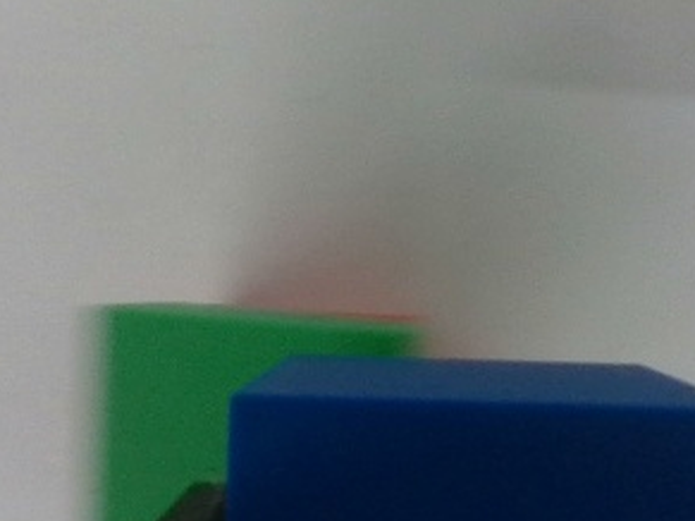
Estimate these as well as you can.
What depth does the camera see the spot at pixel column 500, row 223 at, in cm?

27.4 centimeters

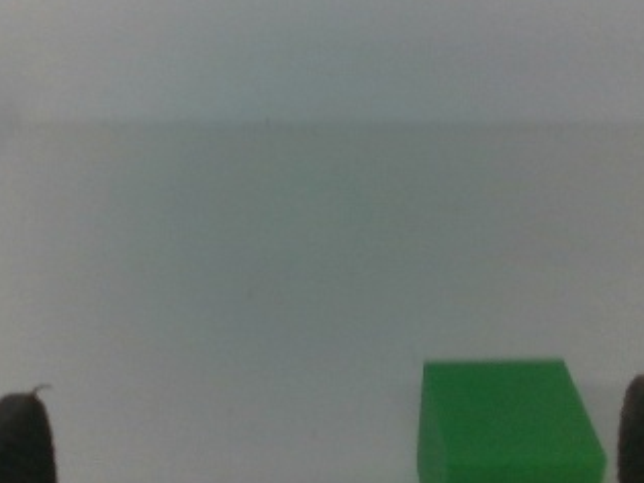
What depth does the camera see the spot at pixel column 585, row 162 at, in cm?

60.5 centimeters

